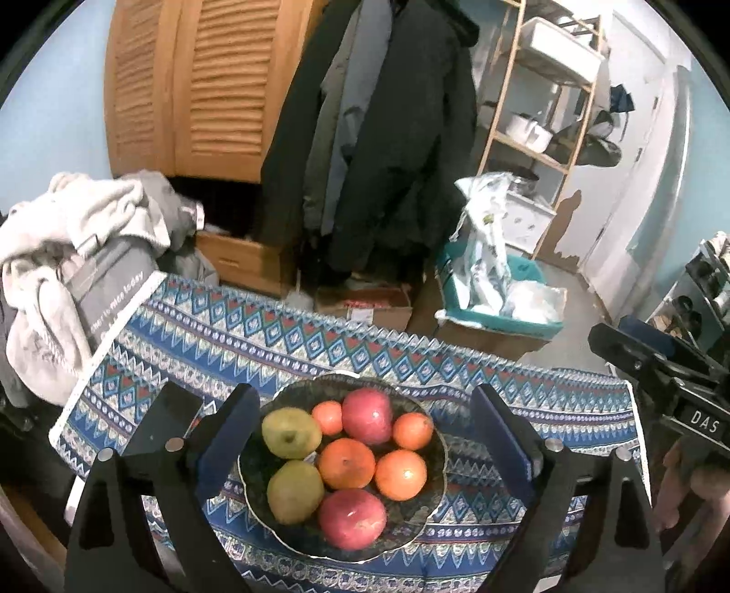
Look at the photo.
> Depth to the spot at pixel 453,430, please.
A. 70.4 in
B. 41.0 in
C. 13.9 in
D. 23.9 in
C
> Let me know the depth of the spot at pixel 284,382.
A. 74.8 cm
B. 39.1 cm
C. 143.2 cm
B
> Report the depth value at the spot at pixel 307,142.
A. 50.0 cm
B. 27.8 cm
A
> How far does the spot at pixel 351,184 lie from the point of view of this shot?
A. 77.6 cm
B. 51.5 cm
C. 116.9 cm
B
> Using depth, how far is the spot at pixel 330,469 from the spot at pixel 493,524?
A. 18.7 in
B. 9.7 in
B
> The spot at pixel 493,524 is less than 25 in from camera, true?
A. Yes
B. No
A
